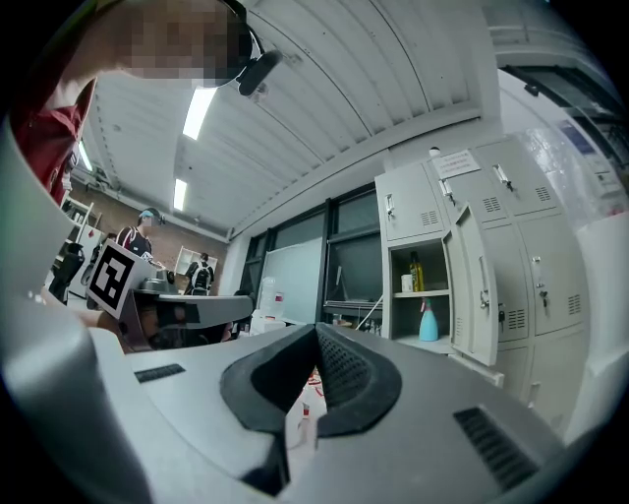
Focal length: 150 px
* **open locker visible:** 1.
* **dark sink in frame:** 0.
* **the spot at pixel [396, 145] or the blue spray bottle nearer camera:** The blue spray bottle.
